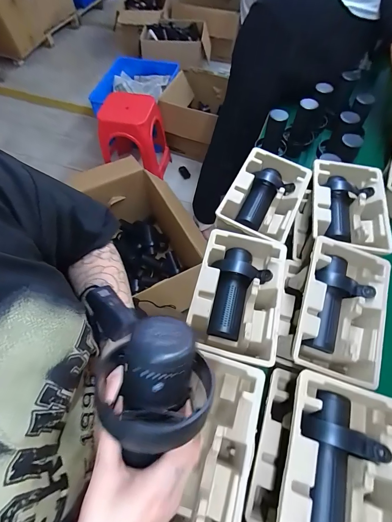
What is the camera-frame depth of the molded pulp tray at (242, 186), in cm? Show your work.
Edges: (280, 157), (247, 235)
True size parallel to the image plane ≈ 18.3 cm
Size in pixels = √((280 - 247)² + (235 - 157)²) = 85 px
Focal length ≈ 280 px
Depth = focal length · true size / size in pixels = 280 · 18.3 / 85 = 60.3 cm
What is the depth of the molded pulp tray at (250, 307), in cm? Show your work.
Edges: (253, 237), (226, 357)
True size parallel to the image plane ≈ 21.5 cm
Size in pixels = √((253 - 226)² + (357 - 237)²) = 123 px
Depth = focal length · true size / size in pixels = 280 · 21.5 / 123 = 48.9 cm
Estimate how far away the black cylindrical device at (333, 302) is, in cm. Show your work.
Edges: (351, 278), (301, 344)
True size parallel to the image plane ≈ 14.5 cm
Size in pixels = √((351 - 301)² + (344 - 278)²) = 83 px
Depth = focal length · true size / size in pixels = 280 · 14.5 / 83 = 48.9 cm
